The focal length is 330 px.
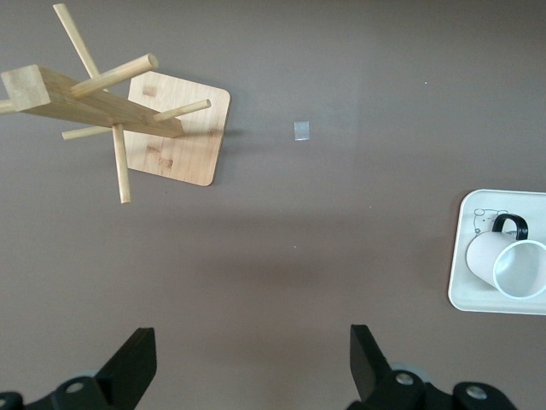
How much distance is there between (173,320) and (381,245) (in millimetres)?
396

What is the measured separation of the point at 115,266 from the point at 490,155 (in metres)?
0.674

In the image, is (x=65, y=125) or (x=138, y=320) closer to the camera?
(x=65, y=125)

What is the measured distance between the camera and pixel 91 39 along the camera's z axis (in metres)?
0.526

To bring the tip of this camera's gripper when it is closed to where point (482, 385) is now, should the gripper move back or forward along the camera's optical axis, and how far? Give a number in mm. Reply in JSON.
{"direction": "back", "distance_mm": 67}

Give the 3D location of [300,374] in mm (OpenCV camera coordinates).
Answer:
(47, 309, 613)

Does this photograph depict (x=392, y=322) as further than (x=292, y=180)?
Yes

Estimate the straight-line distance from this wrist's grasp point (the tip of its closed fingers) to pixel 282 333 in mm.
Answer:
467

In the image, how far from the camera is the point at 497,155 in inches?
21.81

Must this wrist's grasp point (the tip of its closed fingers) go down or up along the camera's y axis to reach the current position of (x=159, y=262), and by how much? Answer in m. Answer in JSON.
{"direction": "down", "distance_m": 0.033}

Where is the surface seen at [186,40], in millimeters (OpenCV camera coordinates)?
(-143, -269, 526)

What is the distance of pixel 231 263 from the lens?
581mm

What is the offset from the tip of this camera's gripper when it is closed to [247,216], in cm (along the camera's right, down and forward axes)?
(-3.7, -4.9, 40.4)

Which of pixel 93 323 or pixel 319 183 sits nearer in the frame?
pixel 319 183

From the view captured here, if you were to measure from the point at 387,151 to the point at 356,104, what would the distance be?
0.094m

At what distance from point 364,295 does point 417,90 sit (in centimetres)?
35.8

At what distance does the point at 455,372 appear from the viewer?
0.614 metres

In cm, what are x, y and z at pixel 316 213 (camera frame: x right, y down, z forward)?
(7.1, 0.9, 56.8)

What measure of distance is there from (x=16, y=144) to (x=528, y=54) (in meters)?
0.854

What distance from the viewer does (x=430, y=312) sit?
0.596 metres

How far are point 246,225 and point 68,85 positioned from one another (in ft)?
1.209

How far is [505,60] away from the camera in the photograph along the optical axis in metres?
0.530

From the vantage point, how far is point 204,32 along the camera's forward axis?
52.5cm

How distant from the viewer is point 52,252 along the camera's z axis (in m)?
0.578

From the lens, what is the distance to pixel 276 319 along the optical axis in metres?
0.597
